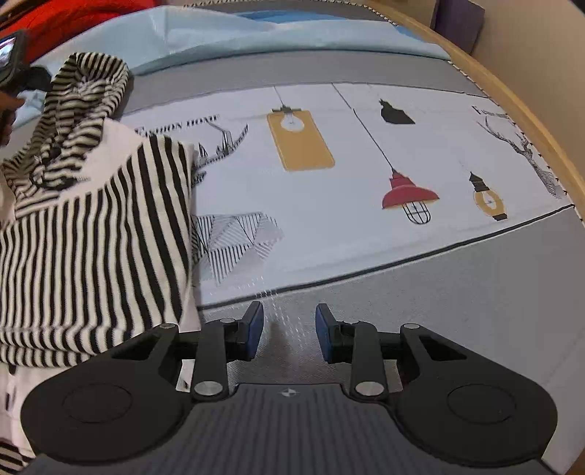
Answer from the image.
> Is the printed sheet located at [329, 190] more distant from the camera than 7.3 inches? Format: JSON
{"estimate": true}
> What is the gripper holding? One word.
Nothing
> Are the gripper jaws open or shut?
Open
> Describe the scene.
A black-and-white striped garment lies on a grey and white sheet printed with drawings of lamps. A light blue cloth and something red are at the far side, and a wooden edge runs along the right. Black gripper jaws are visible at the bottom.
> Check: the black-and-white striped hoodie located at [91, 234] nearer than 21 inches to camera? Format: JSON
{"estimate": true}
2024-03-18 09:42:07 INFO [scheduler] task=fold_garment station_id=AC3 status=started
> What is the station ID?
AC3
